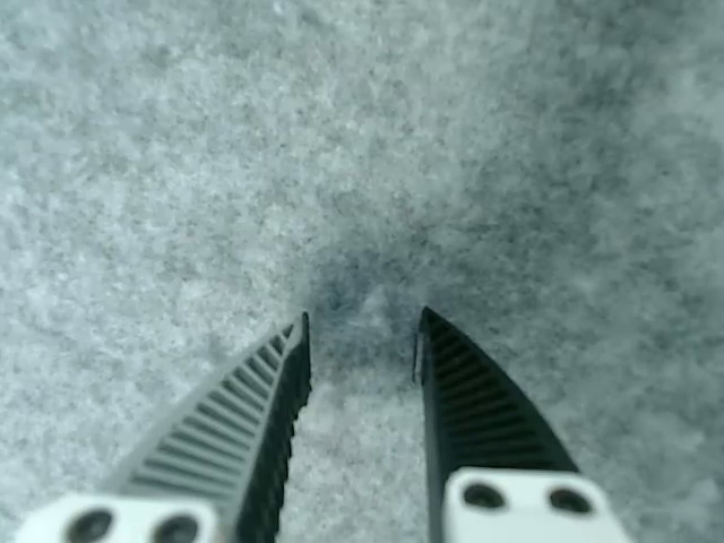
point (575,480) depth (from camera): 7.6 centimetres
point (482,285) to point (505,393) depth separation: 2.3 centimetres
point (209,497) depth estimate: 7.5 centimetres
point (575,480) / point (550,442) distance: 1.0 centimetres
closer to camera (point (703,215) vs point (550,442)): point (550,442)
